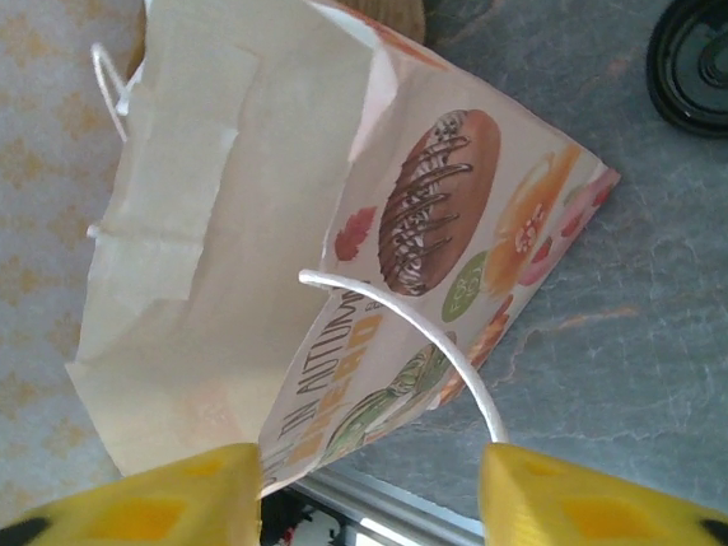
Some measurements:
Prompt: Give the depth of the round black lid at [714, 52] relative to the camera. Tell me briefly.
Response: From the viewpoint of this photo, the round black lid at [714, 52] is 27.8 cm away.

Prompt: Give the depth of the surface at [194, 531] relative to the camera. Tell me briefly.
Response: From the viewpoint of this photo, the surface at [194, 531] is 6.1 cm away.

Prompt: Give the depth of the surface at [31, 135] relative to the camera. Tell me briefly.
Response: From the viewpoint of this photo, the surface at [31, 135] is 60.4 cm away.

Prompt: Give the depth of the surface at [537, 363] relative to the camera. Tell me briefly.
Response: From the viewpoint of this photo, the surface at [537, 363] is 37.5 cm away.

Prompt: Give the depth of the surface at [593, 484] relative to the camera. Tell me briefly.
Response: From the viewpoint of this photo, the surface at [593, 484] is 7.2 cm away.

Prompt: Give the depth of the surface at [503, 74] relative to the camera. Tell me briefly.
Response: From the viewpoint of this photo, the surface at [503, 74] is 38.9 cm away.

